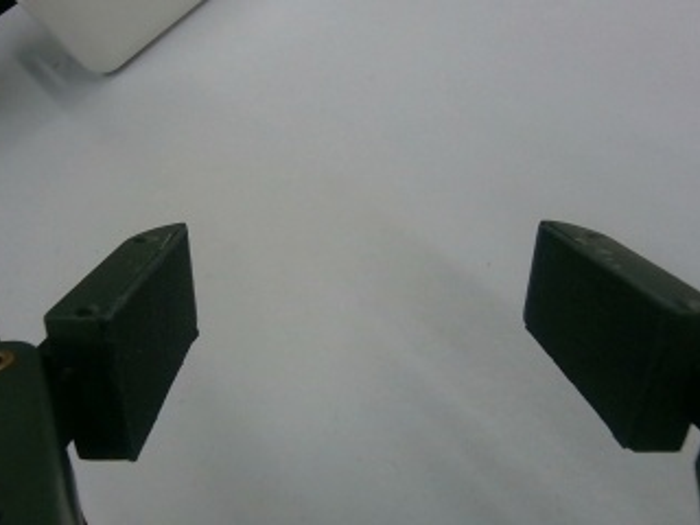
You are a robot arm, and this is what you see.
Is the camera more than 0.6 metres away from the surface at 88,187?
no
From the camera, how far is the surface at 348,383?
approx. 18.6 centimetres
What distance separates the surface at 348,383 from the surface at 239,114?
approx. 18.2 centimetres
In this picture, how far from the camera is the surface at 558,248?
approx. 9.5 centimetres
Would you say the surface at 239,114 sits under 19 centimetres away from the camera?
no
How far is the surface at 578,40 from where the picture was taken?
approx. 24.7 centimetres
